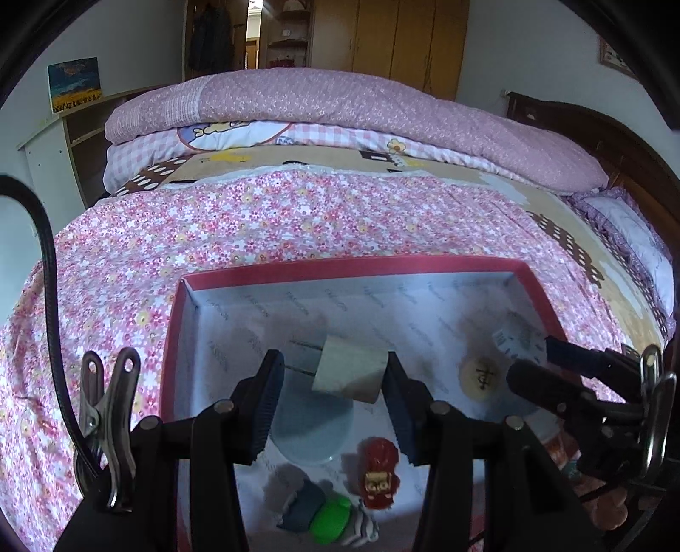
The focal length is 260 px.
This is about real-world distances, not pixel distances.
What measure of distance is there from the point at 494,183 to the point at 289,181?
0.602 meters

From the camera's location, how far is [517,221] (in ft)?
1.249

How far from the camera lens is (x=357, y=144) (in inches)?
21.96

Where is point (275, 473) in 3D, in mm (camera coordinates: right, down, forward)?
(-28, 97, 111)

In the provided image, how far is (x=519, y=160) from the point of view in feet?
1.964

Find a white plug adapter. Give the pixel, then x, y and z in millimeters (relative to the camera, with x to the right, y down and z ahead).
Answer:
(351, 368), at (9, 32, 104)

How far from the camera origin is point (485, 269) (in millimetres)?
195

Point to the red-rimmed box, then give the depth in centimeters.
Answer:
[349,266], 17.0 centimeters

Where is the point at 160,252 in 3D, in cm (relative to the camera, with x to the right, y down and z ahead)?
(-17.1, -3.9, 22.4)

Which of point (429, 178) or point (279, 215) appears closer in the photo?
point (279, 215)

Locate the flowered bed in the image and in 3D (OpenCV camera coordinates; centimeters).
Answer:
(255,221), at (-7.9, -7.5, 26.9)

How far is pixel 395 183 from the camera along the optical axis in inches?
15.16

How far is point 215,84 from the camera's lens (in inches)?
16.98

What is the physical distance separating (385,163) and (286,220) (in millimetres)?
361

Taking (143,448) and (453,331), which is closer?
(143,448)

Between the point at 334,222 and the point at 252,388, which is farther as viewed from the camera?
the point at 334,222

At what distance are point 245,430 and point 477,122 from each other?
87.5 centimetres

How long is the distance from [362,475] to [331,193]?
28.6 cm

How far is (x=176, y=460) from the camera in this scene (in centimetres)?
6.3

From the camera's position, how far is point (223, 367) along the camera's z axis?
14.3cm
